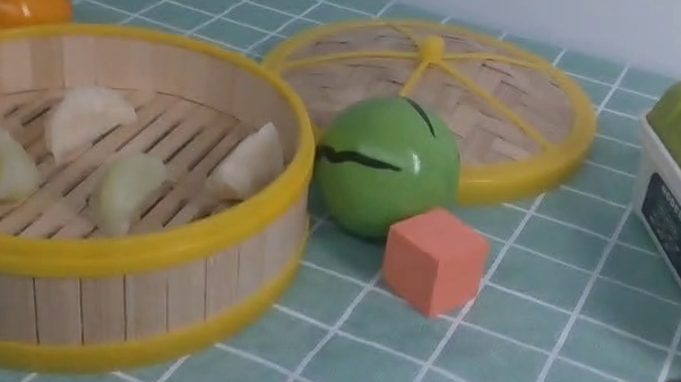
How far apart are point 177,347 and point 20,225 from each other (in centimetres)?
9.6

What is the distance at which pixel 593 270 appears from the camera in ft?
1.835

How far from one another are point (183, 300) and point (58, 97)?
0.196 meters

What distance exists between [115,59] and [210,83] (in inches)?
2.31

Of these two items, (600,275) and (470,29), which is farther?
(470,29)

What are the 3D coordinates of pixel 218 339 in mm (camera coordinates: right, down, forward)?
(-57, 69, 475)

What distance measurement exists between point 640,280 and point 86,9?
18.40 inches

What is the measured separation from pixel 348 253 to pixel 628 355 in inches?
5.92

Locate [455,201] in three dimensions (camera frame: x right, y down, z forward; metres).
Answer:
(0.066, 0.006, 0.595)

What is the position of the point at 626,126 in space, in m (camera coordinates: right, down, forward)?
(0.196, -0.045, 0.711)

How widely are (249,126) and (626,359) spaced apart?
23.9 cm

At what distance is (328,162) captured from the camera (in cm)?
53.0

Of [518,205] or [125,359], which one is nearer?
[125,359]

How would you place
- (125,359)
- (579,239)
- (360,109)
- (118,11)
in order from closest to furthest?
1. (125,359)
2. (360,109)
3. (579,239)
4. (118,11)

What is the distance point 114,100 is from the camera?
0.566 metres

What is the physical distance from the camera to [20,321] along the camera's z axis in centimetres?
43.4

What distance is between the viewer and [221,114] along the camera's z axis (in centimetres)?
59.7

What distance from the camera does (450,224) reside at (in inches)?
20.38

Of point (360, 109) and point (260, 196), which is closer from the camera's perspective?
point (260, 196)

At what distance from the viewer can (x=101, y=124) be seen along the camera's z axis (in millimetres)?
560

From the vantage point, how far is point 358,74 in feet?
2.180

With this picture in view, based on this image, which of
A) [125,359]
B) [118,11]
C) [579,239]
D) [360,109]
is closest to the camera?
[125,359]

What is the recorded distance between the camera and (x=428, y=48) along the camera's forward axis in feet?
2.265
